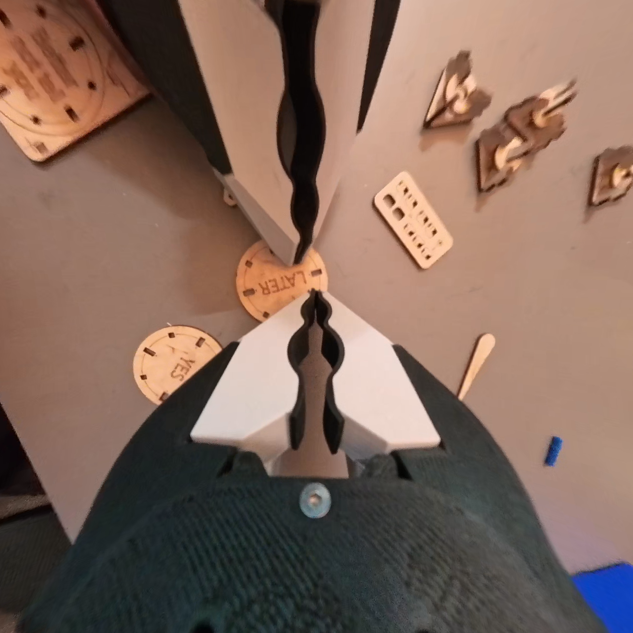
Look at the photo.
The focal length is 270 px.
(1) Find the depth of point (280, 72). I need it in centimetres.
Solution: about 7.8 cm
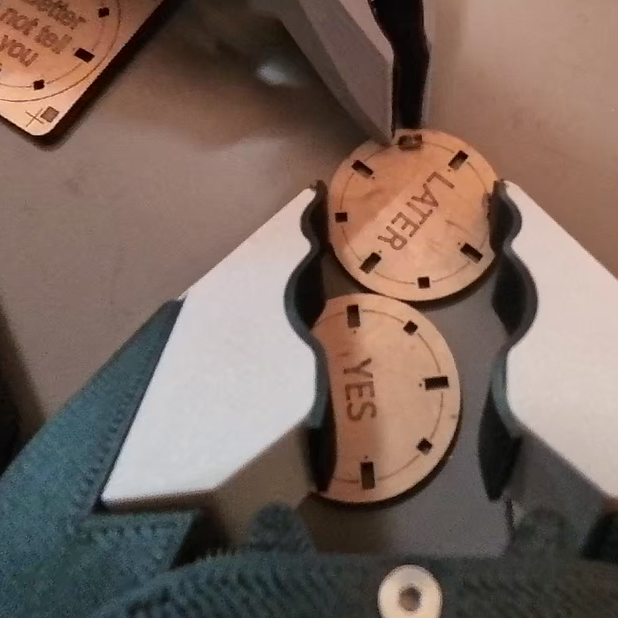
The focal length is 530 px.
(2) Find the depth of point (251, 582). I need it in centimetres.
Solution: about 5.7 cm
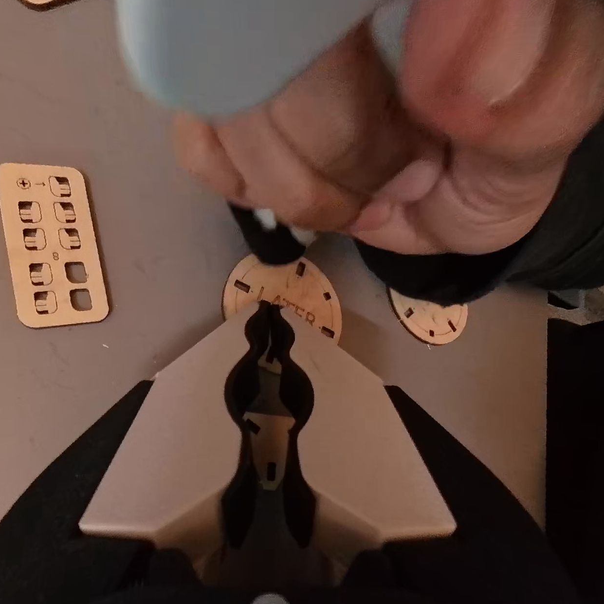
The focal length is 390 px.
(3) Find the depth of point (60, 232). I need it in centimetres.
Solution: about 12.5 cm
